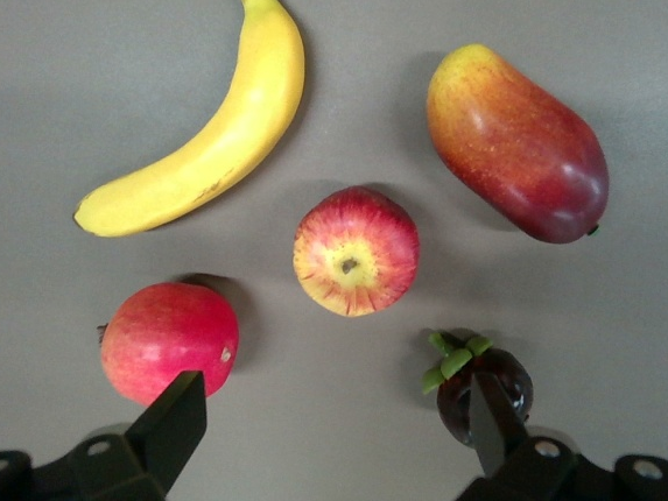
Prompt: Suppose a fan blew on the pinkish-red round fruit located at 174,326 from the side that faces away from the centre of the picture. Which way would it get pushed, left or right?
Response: right

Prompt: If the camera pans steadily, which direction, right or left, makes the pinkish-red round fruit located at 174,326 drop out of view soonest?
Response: right

